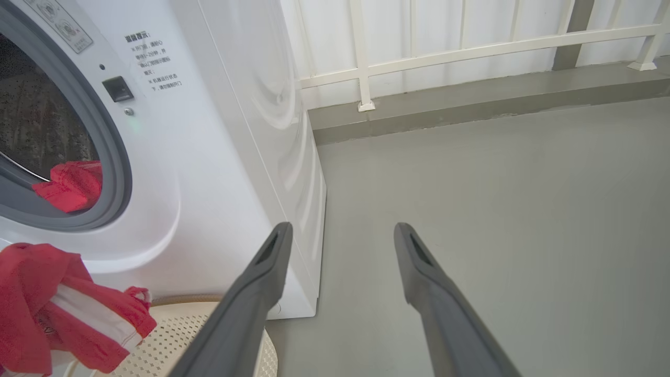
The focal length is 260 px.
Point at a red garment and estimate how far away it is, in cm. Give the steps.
Location: (73, 189)
Edge pixels: (67, 162), (68, 212)
Size in the image = √((68 - 67)² + (212 - 162)²) = 50 px
Real size ≈ 8.0 cm
Distance = focal length · real size / size in the image = 260 · 8.0 / 50 = 41.6 cm
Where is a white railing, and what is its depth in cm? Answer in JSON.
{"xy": [534, 43], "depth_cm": 98.0}
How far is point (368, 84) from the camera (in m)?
1.206
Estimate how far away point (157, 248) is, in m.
0.388
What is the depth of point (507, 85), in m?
1.085
